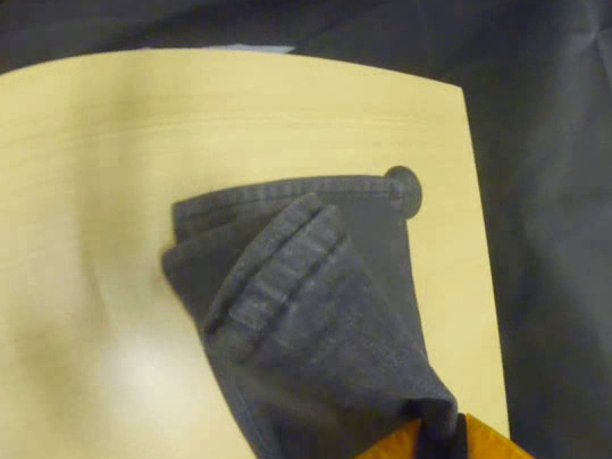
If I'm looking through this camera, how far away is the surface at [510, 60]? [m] Its depth is about 0.629 metres.
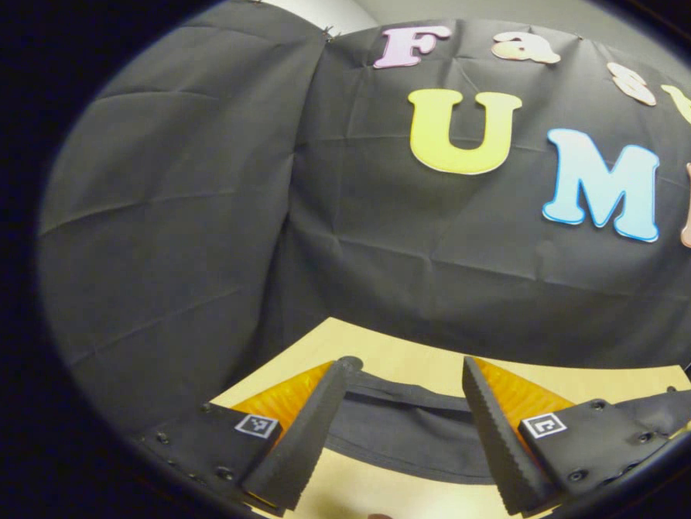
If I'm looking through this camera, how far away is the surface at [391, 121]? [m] Its depth is about 0.722 metres.
